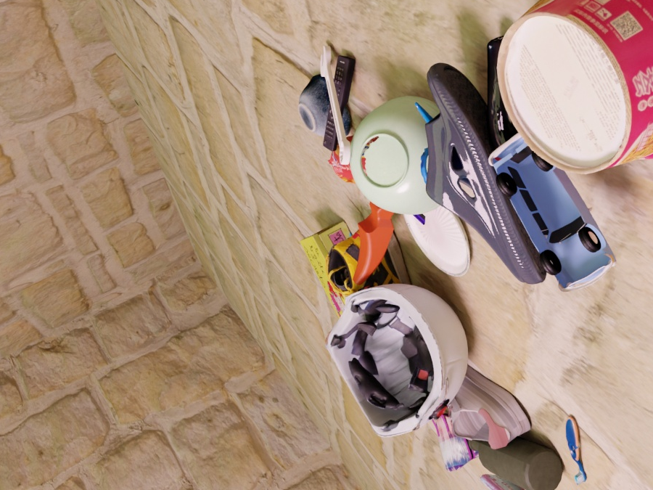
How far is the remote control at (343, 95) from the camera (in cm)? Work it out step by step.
Edge pixels: (350, 56), (333, 151)
Actual span parallel to the image plane ~ 14.1 cm
Apparent span = sqrt((350 - 333)**2 + (151 - 56)**2) = 97 px
Focal length ~ 670 px
Depth = focal length * actual span / apparent span = 670 * 14.1 / 97 = 97.4 cm
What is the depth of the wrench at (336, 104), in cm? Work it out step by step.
Edge pixels: (323, 45), (345, 165)
Actual span parallel to the image plane ~ 16.7 cm
Apparent span = sqrt((345 - 323)**2 + (165 - 45)**2) = 122 px
Depth = focal length * actual span / apparent span = 670 * 16.7 / 122 = 91.7 cm
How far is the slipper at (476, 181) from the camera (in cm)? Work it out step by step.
Edge pixels: (443, 63), (521, 282)
Actual span parallel to the image plane ~ 25.2 cm
Apparent span = sqrt((521 - 443)**2 + (282 - 63)**2) = 232 px
Depth = focal length * actual span / apparent span = 670 * 25.2 / 232 = 72.8 cm
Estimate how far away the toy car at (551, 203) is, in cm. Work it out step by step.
Edge pixels: (511, 138), (591, 283)
Actual span parallel to the image plane ~ 15.3 cm
Apparent span = sqrt((591 - 511)**2 + (283 - 138)**2) = 166 px
Depth = focal length * actual span / apparent span = 670 * 15.3 / 166 = 61.8 cm
